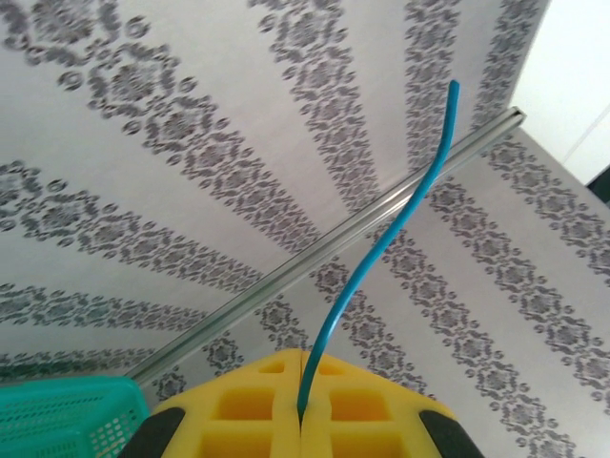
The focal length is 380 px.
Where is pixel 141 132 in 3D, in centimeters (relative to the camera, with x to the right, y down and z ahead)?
(-12.9, -8.2, 30.6)

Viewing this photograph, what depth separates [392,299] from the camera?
69.2cm

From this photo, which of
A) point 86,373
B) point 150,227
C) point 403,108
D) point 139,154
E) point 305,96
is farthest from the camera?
point 86,373

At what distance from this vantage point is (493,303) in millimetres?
643

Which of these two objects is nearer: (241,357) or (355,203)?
(355,203)

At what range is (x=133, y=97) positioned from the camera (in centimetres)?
27.7

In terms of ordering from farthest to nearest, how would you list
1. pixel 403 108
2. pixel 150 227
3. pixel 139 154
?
pixel 403 108, pixel 150 227, pixel 139 154

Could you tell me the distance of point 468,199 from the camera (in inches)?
27.47

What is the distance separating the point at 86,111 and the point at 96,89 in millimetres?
20

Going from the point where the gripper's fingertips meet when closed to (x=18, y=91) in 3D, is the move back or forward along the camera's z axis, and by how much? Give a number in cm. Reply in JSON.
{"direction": "forward", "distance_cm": 13.7}

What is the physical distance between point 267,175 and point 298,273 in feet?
1.041

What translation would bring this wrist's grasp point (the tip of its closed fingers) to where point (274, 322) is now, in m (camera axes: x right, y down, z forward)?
(-0.048, 0.145, 0.648)

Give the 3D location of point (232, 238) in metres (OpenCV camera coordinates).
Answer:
(-0.096, 0.008, 0.542)

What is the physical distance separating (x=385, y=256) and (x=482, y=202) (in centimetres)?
20.3

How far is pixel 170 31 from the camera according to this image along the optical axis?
0.252 meters

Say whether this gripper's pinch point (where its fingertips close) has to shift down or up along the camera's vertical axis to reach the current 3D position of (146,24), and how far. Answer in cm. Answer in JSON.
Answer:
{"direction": "up", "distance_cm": 16.8}

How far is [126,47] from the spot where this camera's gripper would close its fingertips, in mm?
244

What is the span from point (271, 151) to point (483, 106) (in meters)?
0.431

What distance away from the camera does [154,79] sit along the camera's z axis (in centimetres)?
27.5

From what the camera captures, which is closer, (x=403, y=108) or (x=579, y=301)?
(x=403, y=108)

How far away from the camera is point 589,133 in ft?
6.694

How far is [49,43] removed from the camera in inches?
8.61

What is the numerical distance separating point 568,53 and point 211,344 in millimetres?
2089

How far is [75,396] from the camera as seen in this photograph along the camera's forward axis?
538 mm

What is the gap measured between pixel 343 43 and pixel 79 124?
0.780 ft

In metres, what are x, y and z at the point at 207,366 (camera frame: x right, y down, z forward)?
(-0.185, 0.272, 0.756)
